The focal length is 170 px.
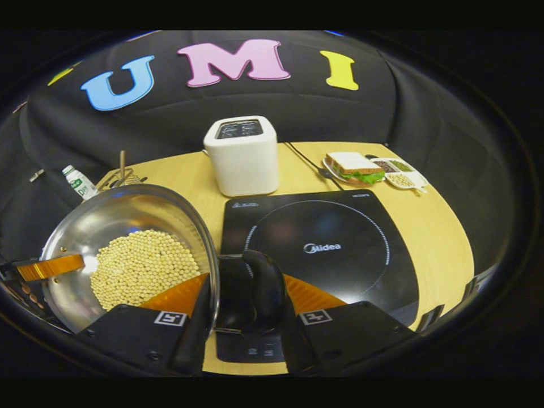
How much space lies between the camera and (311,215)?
261mm

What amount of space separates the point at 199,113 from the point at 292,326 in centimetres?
77.5

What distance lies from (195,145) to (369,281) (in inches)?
32.25

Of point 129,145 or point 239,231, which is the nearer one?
point 239,231

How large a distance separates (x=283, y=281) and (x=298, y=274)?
8.9cm

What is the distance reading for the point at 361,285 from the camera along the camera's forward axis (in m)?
0.17

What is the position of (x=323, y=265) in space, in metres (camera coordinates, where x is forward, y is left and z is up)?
(0.195, -0.069, -0.084)

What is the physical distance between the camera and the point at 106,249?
0.15 metres

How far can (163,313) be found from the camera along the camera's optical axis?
54 mm

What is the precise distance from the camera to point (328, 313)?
66mm

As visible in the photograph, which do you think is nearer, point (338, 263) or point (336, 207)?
point (338, 263)

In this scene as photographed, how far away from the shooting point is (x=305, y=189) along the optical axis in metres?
0.37

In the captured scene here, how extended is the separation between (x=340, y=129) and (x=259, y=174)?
25.14 inches

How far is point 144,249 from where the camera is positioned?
0.566 ft

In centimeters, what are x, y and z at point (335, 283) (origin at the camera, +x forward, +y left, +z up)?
(17.3, -8.2, -10.4)

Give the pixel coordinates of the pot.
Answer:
(92, 226)

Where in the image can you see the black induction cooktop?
(330, 250)

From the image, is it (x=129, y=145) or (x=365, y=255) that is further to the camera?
(x=129, y=145)

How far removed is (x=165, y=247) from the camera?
17.8 cm
